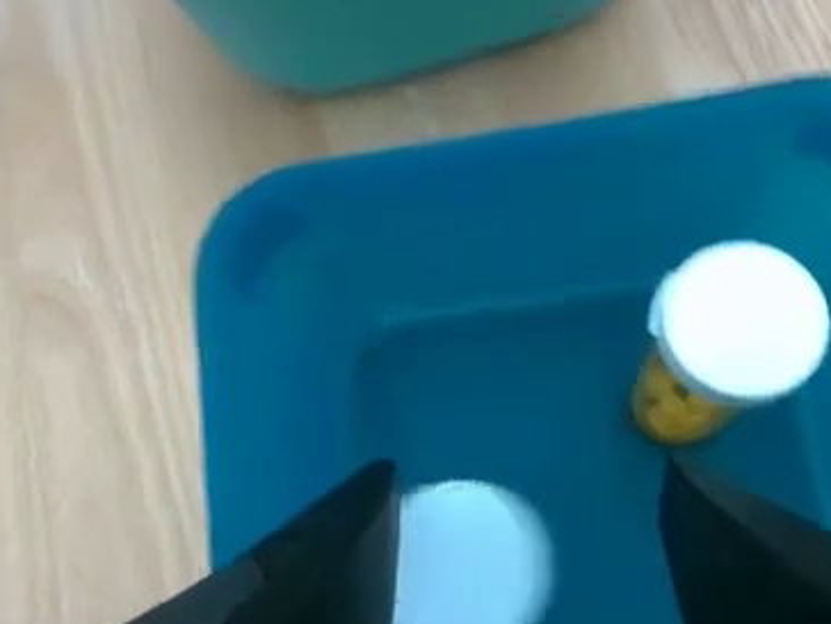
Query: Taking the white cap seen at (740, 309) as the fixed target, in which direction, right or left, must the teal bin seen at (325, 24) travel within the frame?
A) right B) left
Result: A
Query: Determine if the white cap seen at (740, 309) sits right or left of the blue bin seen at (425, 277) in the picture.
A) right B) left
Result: A
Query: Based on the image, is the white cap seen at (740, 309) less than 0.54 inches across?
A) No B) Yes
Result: A
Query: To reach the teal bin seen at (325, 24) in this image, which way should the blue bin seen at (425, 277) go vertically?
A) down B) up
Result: B
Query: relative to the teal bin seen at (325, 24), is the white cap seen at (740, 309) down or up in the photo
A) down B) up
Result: A
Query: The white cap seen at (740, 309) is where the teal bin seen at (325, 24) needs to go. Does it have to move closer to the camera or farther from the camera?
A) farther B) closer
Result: B
